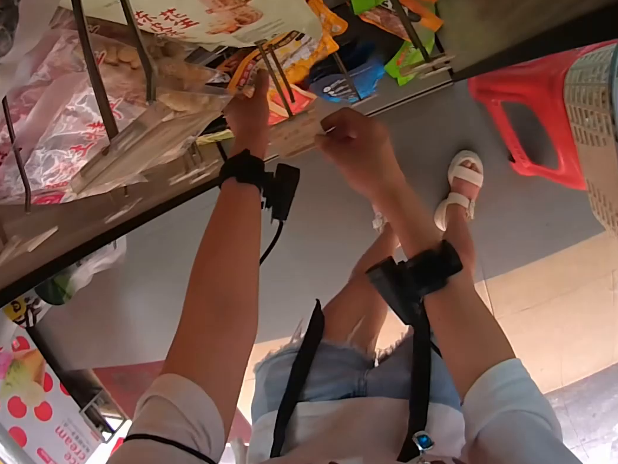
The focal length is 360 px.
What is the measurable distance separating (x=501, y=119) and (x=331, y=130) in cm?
66.1

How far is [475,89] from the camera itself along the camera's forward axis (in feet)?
2.988

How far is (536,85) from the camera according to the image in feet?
1.846

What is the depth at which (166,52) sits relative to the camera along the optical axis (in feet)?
1.209

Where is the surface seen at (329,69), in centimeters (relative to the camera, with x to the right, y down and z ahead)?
(4.2, -32.4, 67.1)

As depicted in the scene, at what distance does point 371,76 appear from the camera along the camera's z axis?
2.348 feet

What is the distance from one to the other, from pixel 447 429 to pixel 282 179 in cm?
36.9

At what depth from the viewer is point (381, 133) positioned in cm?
34.7

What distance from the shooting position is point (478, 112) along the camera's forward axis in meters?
1.014

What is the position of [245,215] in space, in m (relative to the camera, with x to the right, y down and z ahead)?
(-0.064, -0.016, 0.364)

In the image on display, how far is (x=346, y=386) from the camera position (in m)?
0.447

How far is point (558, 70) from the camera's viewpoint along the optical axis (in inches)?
19.39

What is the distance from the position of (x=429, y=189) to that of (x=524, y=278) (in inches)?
27.46

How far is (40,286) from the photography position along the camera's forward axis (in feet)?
1.491

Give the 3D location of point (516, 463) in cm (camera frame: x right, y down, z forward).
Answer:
(15.5, 17.7, 19.9)

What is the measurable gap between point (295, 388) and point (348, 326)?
164mm
